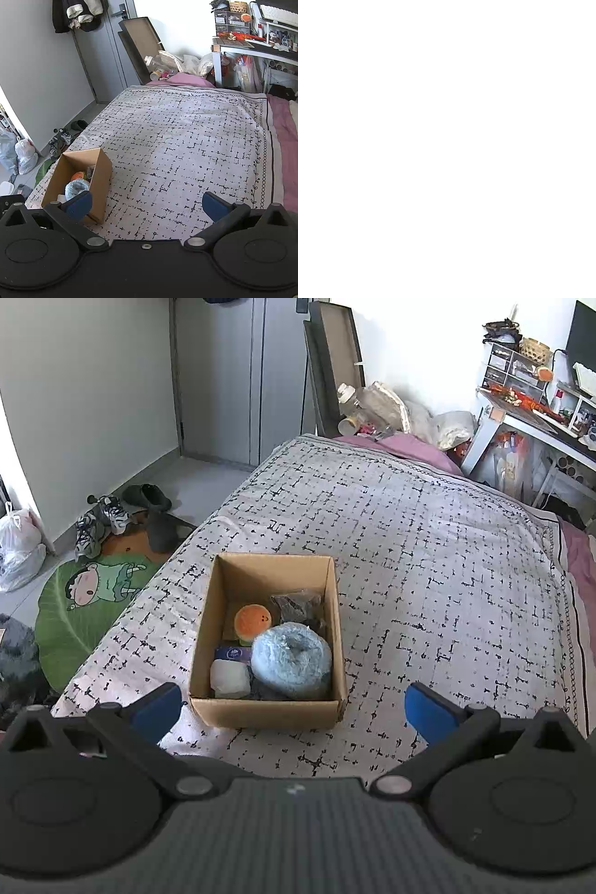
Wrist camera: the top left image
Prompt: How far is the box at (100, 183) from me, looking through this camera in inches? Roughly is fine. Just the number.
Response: 17

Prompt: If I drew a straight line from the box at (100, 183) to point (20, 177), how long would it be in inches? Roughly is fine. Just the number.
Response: 54

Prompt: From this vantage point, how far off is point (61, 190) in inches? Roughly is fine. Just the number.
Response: 18

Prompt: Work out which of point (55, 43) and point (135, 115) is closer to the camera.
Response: point (135, 115)

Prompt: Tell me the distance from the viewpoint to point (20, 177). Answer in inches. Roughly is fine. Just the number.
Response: 50

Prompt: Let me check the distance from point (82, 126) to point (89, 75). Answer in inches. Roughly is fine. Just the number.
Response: 24

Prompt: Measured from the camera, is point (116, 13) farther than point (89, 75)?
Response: no

